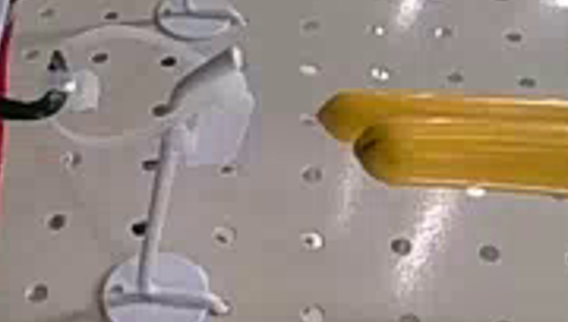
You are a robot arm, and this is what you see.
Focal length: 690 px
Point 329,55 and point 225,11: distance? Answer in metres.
Approximately 0.050 metres
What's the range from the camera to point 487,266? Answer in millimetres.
Approximately 232 millimetres
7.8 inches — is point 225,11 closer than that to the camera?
No
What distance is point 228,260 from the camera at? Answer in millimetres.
Approximately 221 millimetres
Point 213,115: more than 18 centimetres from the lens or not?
No
